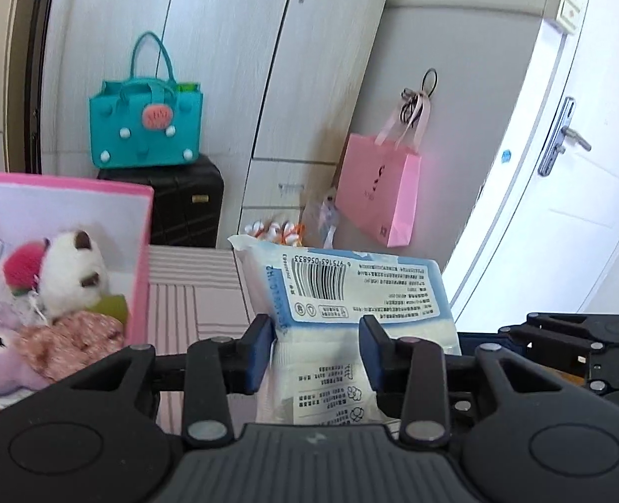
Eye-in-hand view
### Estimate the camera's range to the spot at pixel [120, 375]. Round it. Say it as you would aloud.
nine centimetres

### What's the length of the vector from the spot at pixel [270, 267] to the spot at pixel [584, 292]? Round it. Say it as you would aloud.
one hundred sixty centimetres

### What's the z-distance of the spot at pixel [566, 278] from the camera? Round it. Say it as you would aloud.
one hundred thirteen centimetres

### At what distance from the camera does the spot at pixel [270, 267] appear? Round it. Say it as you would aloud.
seventeen centimetres

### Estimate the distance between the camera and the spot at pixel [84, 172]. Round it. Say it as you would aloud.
ninety-eight centimetres

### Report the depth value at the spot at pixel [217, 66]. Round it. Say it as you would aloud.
ninety-nine centimetres

